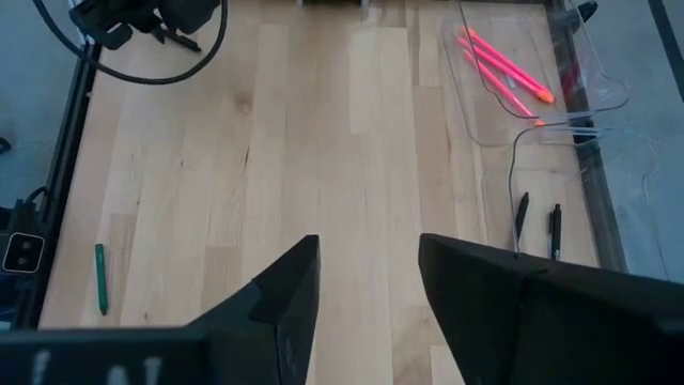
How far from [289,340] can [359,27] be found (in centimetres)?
57.3

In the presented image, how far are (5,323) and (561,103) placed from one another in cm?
81.1

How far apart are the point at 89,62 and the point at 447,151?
543mm

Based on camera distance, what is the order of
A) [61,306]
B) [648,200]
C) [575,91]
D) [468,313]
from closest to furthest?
1. [468,313]
2. [61,306]
3. [648,200]
4. [575,91]

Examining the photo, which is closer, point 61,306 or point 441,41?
point 61,306

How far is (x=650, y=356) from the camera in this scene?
1.46 inches

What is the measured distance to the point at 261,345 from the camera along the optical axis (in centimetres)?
4.8

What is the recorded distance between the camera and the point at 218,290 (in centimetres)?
43.1

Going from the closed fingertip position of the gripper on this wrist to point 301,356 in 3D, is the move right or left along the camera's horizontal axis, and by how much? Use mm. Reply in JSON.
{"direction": "left", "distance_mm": 20}

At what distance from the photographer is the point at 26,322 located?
405mm

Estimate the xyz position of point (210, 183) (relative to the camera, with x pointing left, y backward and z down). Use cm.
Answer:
(18.2, -46.9, -0.8)

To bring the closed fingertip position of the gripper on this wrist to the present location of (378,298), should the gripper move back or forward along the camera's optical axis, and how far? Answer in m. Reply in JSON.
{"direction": "forward", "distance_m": 0.330}

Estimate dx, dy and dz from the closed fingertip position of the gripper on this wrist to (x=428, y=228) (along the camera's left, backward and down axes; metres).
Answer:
(-0.106, -0.359, 0.034)

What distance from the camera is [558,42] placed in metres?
0.564

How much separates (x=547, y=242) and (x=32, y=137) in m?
1.760

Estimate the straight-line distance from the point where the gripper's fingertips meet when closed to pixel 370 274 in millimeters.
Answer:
351

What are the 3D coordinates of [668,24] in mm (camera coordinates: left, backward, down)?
(-1702, -1773, -862)

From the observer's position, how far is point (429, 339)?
0.428 m

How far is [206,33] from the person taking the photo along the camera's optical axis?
0.536 m

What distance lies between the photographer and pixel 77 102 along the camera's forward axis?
1.606 ft

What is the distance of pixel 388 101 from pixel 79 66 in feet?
1.522

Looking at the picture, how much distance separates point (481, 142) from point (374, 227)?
0.207m

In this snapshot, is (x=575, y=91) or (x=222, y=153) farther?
(x=575, y=91)

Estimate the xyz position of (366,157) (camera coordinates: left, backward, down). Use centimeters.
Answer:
(-3.3, -49.2, -4.5)

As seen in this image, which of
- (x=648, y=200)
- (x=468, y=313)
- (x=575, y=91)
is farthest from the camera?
(x=575, y=91)

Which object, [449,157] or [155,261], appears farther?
[449,157]

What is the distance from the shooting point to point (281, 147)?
1.607ft
